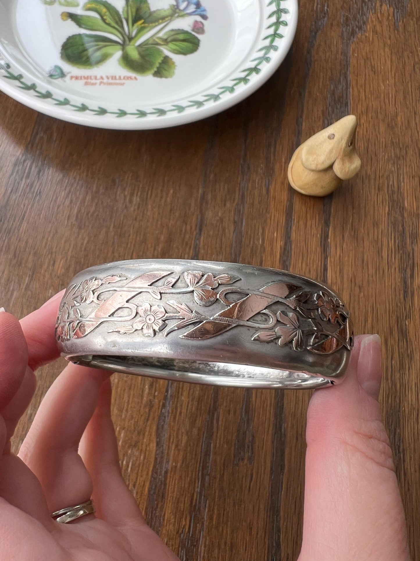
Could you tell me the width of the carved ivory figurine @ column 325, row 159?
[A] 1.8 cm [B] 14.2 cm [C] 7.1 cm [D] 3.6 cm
A
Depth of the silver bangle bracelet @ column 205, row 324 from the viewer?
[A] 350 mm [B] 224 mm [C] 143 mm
C
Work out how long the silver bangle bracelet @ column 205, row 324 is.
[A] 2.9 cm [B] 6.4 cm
B
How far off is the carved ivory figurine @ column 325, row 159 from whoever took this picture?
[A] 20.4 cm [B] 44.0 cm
A
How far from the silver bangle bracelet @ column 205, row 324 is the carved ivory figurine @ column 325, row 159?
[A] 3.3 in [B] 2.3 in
A
